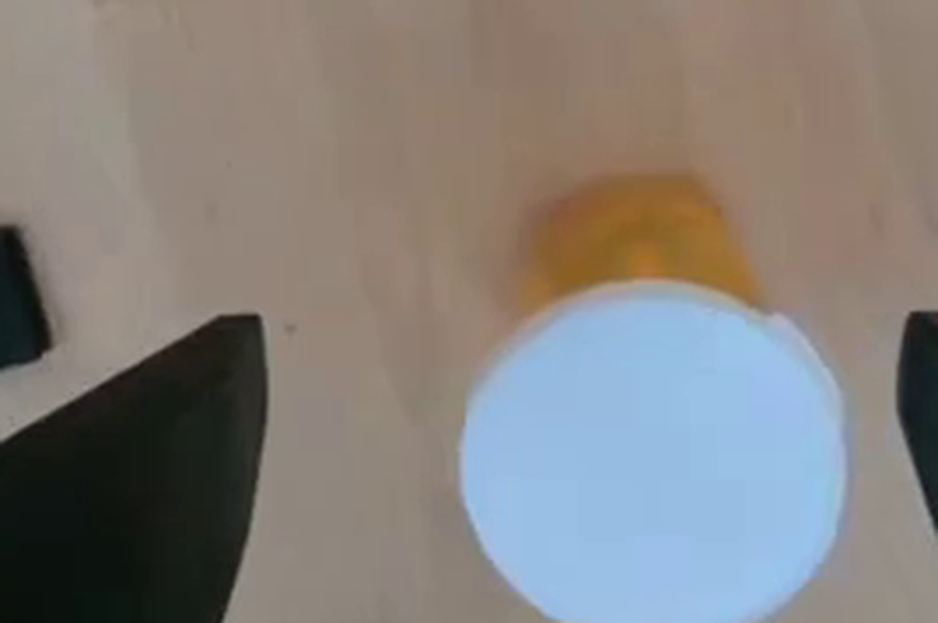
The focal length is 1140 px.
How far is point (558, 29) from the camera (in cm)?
18.7
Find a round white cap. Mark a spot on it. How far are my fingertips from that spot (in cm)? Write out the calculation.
Where the fingertips would meet: at (579, 355), depth ≈ 10.9 cm
Round white cap: at (656, 418), depth ≈ 13.2 cm
Forward = object depth − fingertip depth = 13.2 − 10.9 = 2.3 cm
Right of the fingertips ≈ 1.1 cm
Down from the fingertips ≈ 1.1 cm
Distance = √(forward² + right² + down²) = √(2.3² + 1.1² + 1.1²) = 2.8 cm
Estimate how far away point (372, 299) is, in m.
0.202
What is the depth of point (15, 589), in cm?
6.1
